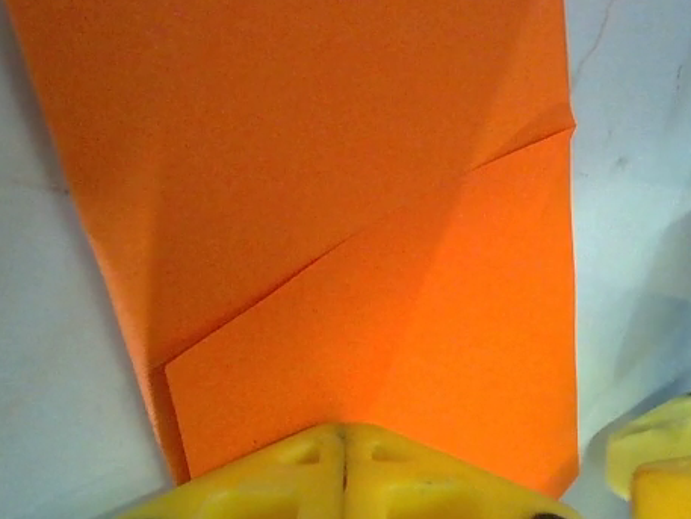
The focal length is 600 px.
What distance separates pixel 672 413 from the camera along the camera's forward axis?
0.545 feet

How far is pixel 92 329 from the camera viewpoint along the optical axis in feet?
0.216

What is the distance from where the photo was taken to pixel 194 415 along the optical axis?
76mm

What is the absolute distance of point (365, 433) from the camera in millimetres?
86

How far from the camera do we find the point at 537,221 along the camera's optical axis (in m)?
0.122

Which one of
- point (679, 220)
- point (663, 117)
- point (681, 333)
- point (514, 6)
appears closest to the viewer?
point (514, 6)

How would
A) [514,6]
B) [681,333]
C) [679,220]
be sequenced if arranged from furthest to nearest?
[681,333] → [679,220] → [514,6]

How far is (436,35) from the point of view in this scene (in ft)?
0.301

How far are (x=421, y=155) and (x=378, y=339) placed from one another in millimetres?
31

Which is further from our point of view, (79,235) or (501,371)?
(501,371)

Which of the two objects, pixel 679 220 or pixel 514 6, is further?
pixel 679 220

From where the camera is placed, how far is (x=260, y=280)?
79 mm

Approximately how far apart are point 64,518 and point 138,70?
0.051 metres

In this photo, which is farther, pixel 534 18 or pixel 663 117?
pixel 663 117

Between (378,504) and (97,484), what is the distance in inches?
1.30

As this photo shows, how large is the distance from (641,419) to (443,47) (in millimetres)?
126

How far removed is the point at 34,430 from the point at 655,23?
15.3 centimetres

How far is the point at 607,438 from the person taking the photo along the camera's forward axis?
0.173 m

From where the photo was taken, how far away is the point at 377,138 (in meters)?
0.088

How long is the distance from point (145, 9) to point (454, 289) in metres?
0.070

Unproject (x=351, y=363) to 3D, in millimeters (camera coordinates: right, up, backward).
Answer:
(1, -16, -94)

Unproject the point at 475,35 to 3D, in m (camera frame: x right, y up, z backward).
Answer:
(0.022, 0.037, -0.098)

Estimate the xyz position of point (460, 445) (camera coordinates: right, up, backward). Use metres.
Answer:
(0.023, -0.037, -0.120)
